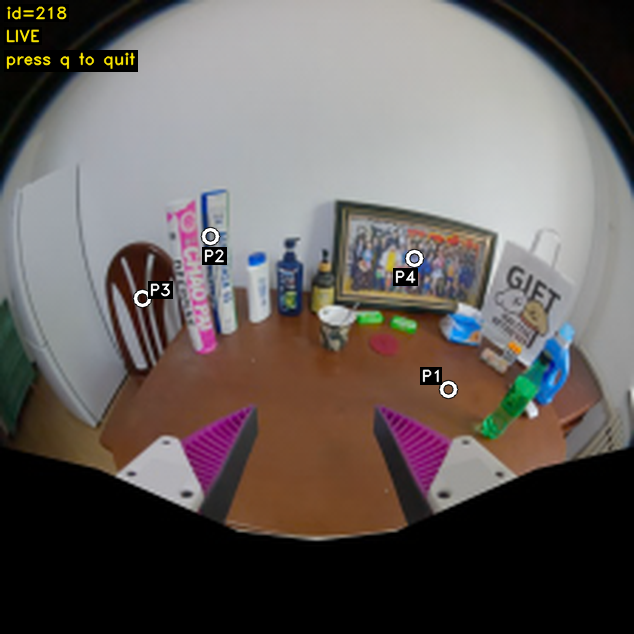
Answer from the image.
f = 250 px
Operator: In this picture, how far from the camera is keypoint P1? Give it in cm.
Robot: 55.9
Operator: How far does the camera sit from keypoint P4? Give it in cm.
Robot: 78.2
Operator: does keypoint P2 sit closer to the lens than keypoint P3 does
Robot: yes
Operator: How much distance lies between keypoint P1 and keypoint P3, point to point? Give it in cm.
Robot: 108.2
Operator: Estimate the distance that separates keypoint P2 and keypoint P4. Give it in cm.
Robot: 63.6
